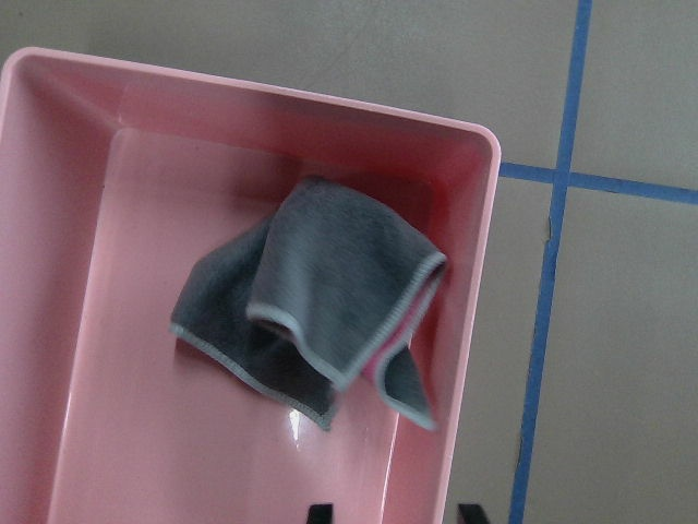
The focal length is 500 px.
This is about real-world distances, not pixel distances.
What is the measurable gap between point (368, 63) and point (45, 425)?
318 mm

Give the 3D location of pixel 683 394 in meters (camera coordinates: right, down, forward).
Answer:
(0.238, 0.096, 0.359)

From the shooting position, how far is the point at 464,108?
354mm

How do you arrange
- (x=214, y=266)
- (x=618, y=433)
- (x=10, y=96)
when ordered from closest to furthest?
(x=10, y=96), (x=214, y=266), (x=618, y=433)

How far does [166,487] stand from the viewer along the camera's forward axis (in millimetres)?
340

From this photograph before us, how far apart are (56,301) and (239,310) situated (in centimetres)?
11.0

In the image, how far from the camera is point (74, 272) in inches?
12.68

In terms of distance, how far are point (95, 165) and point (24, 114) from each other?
7.2 centimetres

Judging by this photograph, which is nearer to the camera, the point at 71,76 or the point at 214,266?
the point at 71,76

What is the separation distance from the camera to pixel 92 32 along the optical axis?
0.343 meters

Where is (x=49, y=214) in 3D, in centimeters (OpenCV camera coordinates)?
(-17.2, -2.6, 28.7)

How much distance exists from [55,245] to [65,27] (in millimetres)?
157

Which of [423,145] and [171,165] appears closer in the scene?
[423,145]

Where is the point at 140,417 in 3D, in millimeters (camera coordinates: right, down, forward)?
(-142, 106, 340)

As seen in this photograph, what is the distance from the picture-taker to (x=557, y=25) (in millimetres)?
358

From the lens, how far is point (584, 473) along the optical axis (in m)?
0.355

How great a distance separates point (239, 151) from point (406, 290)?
0.151 meters

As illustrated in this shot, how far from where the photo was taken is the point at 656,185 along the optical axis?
36.0 cm

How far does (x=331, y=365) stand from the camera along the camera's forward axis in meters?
0.288

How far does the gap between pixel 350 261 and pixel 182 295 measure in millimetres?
122

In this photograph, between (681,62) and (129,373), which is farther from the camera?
(681,62)

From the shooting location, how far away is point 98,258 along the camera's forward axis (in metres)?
0.338

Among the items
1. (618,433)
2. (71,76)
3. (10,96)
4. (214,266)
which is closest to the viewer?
(10,96)
